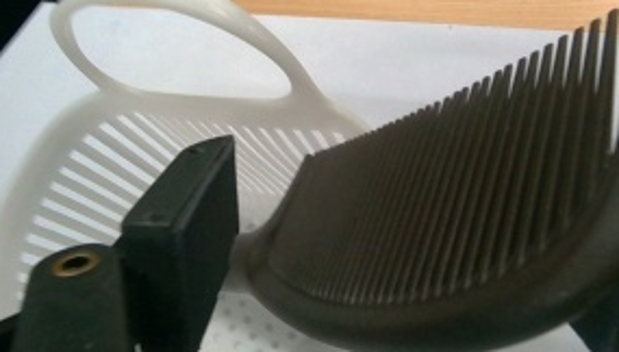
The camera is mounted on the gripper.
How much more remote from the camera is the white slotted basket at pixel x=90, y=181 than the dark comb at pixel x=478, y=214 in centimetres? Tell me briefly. About 13.4cm further away.
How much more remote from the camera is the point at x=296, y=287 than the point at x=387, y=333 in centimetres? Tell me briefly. About 3.3cm further away.
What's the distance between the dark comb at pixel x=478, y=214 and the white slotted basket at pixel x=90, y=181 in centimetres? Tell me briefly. Roughly 17.5cm in a straight line.
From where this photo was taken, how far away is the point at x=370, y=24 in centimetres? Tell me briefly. It's 27.1cm away.
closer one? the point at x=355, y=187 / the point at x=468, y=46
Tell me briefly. Going with the point at x=355, y=187.
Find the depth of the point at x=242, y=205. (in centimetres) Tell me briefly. It's roughly 23.8cm from the lens.
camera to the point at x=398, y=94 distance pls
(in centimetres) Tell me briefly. I'd say 24.1cm.
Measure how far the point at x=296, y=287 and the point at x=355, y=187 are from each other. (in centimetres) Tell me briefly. Looks like 2.6cm.
